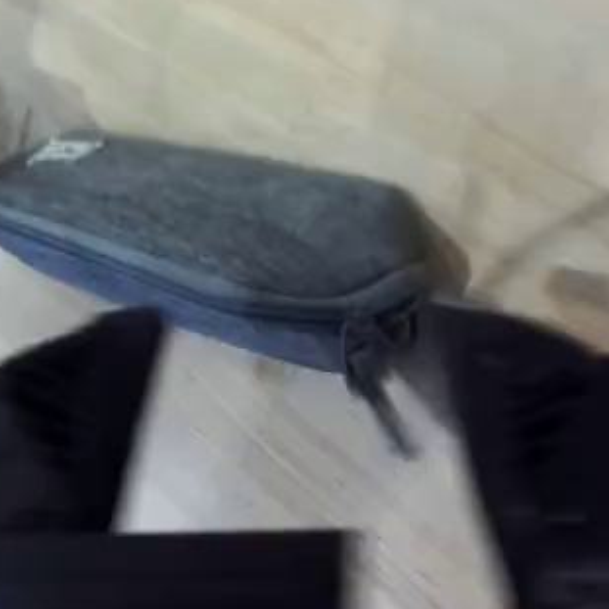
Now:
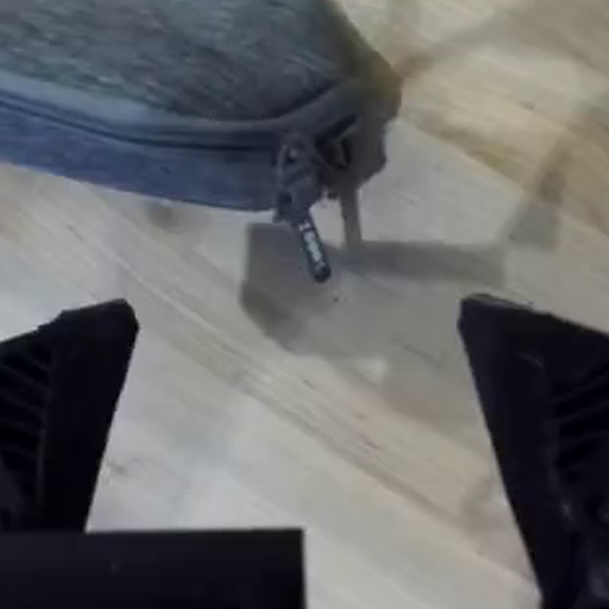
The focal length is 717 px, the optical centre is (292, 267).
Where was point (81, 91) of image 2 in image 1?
[184, 268]
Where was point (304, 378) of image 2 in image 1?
[373, 532]
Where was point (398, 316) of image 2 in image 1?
[462, 481]
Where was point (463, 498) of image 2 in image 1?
out of view
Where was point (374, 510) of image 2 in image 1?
out of view
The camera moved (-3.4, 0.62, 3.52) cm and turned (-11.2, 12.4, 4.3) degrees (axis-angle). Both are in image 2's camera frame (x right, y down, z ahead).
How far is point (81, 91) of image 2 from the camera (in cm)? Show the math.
Match in image 1: (184, 268)
Lens distortion: small
Without the rotation = (184, 268) rotated by (11.2, -12.4, -4.3) degrees = (8, 136)
Disparity in x = 8 - 81 = -73 px
Pixels from centre = 8 - 292 = -284 px
Depth = (focal length · move right - pixels from centre · move ahead) / disparity = (717 · (-3.4) - (-284) · 3.52) / (-73) = (-2437.8 - (-999.68)) / (-73) = -1438.12 / (-73) = 19.7 cm
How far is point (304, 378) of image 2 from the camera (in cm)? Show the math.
Match in image 1: (373, 532)
Lens distortion: small
Without the rotation = (373, 532) rotated by (11.2, -12.4, -4.3) degrees = (230, 380)
Disparity in x = 230 - 304 = -74 px
Pixels from centre = 230 - 292 = -62 px
Depth = (focal length · move right - pixels from centre · move ahead) / disparity = (717 · (-3.4) - (-62) · 3.52) / (-74) = (-2437.8 - (-218.24)) / (-74) = -2219.56 / (-74) = 30.0 cm
